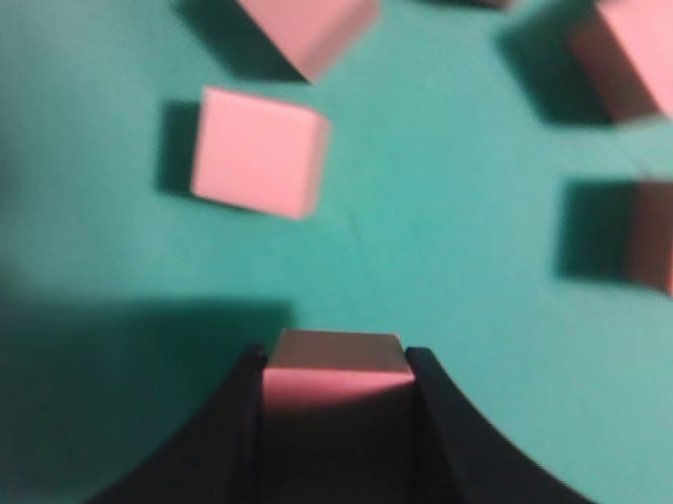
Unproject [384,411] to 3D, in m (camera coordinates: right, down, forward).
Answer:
(0.008, 0.033, 0.096)

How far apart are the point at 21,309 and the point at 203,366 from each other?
69 mm

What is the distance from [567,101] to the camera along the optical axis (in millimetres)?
159

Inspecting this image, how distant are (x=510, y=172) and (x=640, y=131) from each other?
0.130ft

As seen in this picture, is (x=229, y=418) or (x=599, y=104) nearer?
(x=229, y=418)

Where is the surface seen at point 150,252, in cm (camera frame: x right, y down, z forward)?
(-6.5, 0.7, 17.8)

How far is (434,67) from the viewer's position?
0.164 meters

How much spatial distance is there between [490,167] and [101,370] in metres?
0.151

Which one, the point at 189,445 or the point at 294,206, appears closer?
the point at 189,445

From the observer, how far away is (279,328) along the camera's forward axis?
6.94 inches

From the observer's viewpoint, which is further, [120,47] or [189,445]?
[120,47]

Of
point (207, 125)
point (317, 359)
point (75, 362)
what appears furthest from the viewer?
point (75, 362)

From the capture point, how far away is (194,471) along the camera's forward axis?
0.071m

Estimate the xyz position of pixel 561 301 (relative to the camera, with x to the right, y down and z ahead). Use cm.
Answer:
(7.0, 2.2, 16.4)

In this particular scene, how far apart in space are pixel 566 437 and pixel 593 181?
0.083 m

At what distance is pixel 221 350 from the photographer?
17.9 cm

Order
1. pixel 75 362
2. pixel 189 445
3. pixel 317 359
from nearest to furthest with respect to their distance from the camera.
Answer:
pixel 189 445 < pixel 317 359 < pixel 75 362

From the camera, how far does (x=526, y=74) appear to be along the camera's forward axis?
6.32 inches

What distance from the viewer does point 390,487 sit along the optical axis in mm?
97

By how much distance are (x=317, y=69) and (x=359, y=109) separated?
0.018m

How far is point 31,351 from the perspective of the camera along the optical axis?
0.612 ft

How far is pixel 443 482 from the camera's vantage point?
70 mm

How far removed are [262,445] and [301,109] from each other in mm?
87
